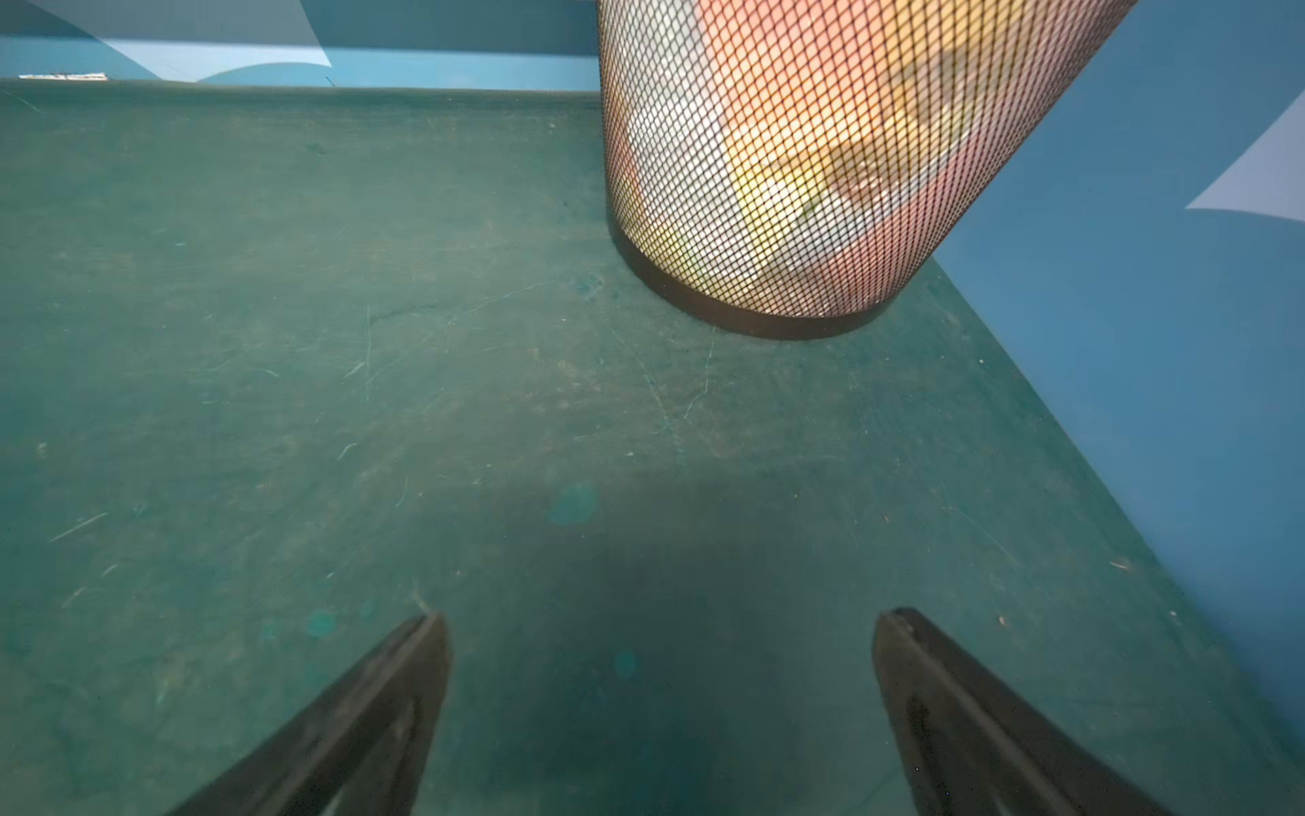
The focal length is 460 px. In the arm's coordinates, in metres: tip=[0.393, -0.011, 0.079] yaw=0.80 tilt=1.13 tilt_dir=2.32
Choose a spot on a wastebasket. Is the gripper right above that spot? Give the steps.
Wastebasket: pixel (813, 128)
Where the gripper would land: (629, 696)
Gap right in the image ≈ 0.050 m
Gap up in the image ≈ 0.148 m
Image right, in the arm's axes = (cos(yaw), sin(yaw)) = (cos(0.80), sin(0.80)) = (0.697, 0.717)
Image up, in the arm's axes = (-sin(yaw), cos(yaw)) = (-0.717, 0.697)
Move = gap right × image right + gap up × image up = 0.050 × (0.697, 0.717) + 0.148 × (-0.717, 0.697) = (-0.071, 0.139) m
Target = tip + move = (0.393, -0.011) + (-0.071, 0.139) = (0.322, 0.128) m
Distance to move = √((-0.071)² + 0.139²) = 0.156 m
Lined up (within 0.02 m)? 0.156 ≥ 0.02, so no
